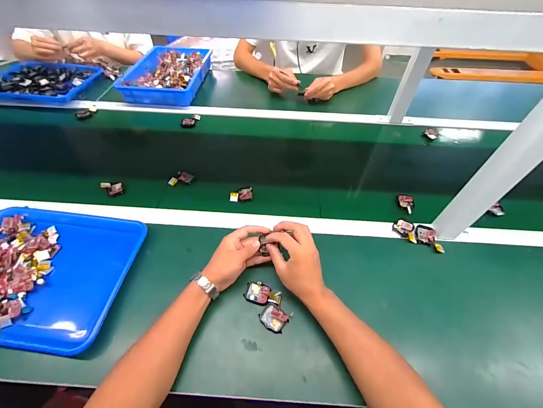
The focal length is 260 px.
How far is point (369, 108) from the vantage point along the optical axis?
34.23 inches

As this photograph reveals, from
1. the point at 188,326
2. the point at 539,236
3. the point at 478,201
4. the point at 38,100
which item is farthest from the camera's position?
the point at 539,236

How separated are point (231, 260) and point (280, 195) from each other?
24.3cm

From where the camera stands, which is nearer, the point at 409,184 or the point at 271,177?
the point at 409,184

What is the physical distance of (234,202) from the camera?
615mm

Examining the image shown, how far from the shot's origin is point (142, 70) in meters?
0.929

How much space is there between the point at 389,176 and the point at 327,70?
506 millimetres

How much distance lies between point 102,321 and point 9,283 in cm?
20.0

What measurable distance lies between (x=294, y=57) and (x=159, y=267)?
0.950 m

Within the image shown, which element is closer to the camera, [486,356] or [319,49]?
[486,356]

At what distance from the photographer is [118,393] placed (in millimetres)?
330

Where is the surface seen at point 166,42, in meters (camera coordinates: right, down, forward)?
(-0.916, -1.404, 2.239)

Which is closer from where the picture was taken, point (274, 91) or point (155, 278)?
point (155, 278)

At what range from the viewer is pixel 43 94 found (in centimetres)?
83.4

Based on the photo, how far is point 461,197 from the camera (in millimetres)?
490

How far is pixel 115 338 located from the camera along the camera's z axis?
444mm

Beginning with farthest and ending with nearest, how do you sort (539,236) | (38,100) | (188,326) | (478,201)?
(539,236) > (38,100) > (478,201) > (188,326)

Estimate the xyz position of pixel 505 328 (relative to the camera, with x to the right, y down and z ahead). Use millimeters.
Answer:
(410, 218, 450)

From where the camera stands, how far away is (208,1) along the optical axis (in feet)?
0.982

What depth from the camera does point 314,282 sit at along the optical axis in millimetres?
420

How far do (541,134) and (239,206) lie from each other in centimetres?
53.0

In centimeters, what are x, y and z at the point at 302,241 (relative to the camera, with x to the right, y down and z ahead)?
(5.2, 6.3, 43.4)

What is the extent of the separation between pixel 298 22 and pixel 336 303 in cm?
41.2
